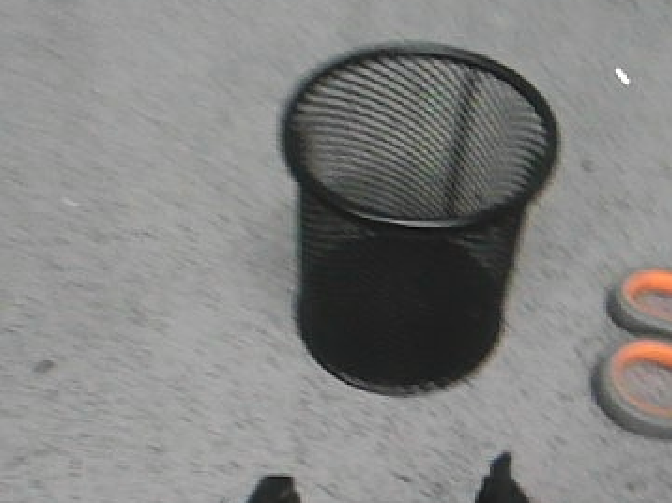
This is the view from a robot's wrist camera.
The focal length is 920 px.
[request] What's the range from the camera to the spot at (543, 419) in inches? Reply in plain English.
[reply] 12.9 inches, roughly.
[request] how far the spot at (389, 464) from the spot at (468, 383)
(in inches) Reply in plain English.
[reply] Looks like 1.8 inches.
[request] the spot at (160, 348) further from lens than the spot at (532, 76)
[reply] No
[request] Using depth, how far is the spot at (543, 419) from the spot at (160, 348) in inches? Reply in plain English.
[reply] ~5.7 inches
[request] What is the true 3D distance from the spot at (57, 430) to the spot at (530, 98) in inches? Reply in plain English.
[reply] Roughly 7.8 inches in a straight line.
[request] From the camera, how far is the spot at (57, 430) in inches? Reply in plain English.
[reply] Depth: 12.9 inches.
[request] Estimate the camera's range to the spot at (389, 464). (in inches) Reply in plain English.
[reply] It's roughly 12.5 inches from the lens.
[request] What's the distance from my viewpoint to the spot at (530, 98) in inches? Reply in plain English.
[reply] Roughly 11.9 inches.
